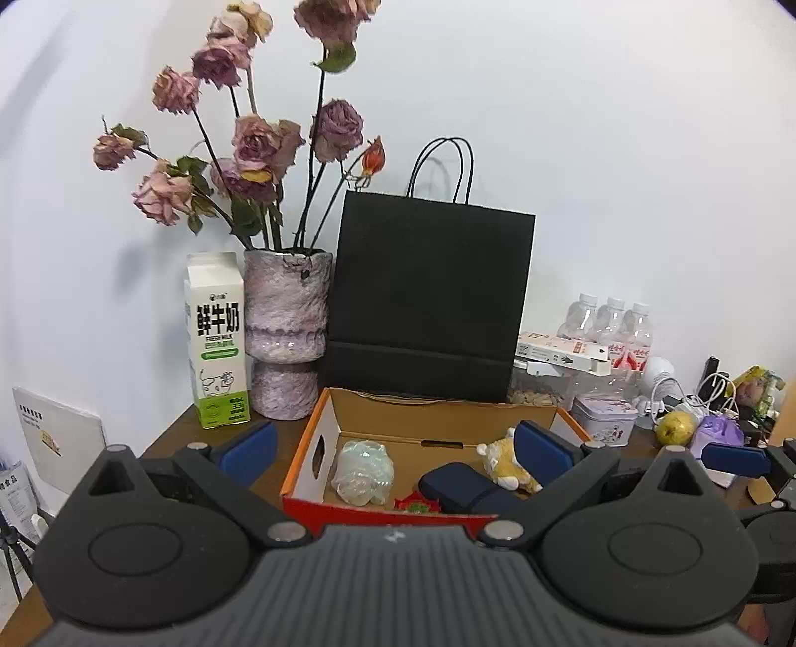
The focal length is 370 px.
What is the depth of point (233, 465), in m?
0.103
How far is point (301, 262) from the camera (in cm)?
44.6
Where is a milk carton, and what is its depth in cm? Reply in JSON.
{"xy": [214, 286], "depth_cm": 42.1}
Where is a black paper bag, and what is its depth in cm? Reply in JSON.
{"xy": [427, 297], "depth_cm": 47.6}
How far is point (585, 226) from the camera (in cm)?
56.0
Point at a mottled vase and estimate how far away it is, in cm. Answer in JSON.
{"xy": [286, 286], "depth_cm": 45.2}
